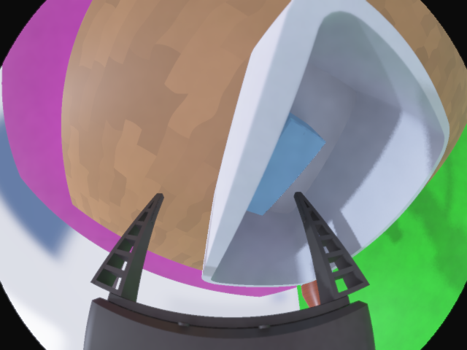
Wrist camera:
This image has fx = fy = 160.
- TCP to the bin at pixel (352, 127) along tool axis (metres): 0.020
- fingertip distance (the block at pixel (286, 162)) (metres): 0.051
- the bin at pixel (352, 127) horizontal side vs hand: right
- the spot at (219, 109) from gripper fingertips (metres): 0.067
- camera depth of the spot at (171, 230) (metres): 0.220
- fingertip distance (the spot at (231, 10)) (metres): 0.140
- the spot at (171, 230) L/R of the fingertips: left
